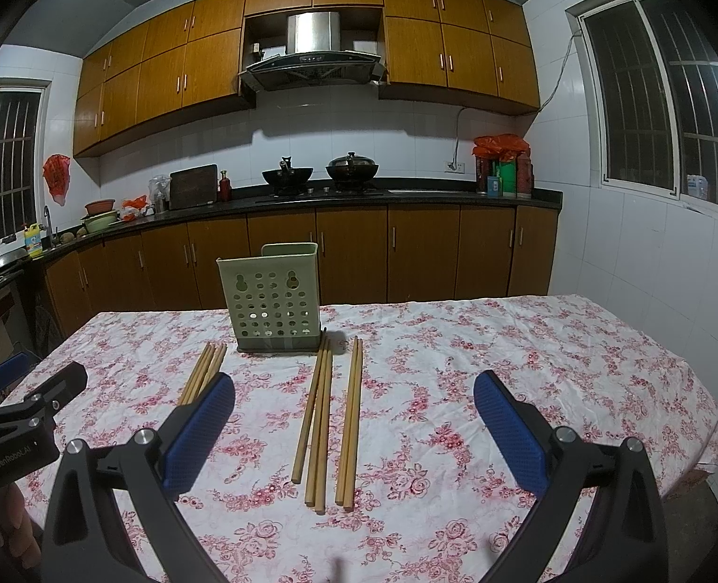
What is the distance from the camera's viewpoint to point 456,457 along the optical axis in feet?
0.750

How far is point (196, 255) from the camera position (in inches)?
59.21

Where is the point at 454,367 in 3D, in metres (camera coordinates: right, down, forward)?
(0.129, 0.102, 0.364)

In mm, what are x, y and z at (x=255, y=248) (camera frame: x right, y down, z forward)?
(-575, -240, 1525)

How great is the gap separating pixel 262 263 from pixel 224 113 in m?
2.051

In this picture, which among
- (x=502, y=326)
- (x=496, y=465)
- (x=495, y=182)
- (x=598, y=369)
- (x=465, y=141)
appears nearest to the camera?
(x=496, y=465)

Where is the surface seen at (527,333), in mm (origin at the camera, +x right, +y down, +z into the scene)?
(294, 72, 439)

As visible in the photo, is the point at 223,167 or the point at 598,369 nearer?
the point at 598,369

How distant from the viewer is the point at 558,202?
1.524 m

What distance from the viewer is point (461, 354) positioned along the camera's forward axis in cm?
39.6

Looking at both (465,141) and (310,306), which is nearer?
(310,306)

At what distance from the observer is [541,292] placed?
1.748m

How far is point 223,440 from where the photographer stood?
247mm

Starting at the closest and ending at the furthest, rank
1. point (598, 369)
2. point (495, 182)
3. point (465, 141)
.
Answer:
point (598, 369) → point (495, 182) → point (465, 141)

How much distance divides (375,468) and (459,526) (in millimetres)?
94

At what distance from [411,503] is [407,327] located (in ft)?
1.011

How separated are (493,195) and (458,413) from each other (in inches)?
73.36

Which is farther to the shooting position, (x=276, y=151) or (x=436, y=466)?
(x=276, y=151)

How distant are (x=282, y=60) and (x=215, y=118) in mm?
796

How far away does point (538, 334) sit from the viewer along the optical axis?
431mm

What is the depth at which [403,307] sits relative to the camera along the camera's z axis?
21.36 inches

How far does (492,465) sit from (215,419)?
242mm

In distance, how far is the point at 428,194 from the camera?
165.9cm
